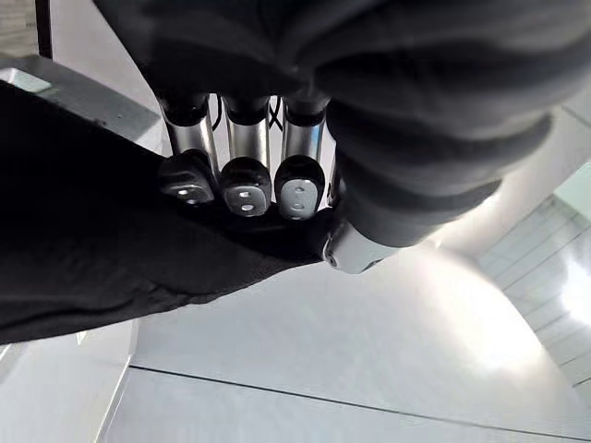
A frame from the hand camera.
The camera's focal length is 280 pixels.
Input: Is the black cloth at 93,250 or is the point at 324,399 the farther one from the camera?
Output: point at 324,399
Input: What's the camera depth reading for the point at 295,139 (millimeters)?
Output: 100
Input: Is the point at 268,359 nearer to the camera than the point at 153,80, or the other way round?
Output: point at 153,80
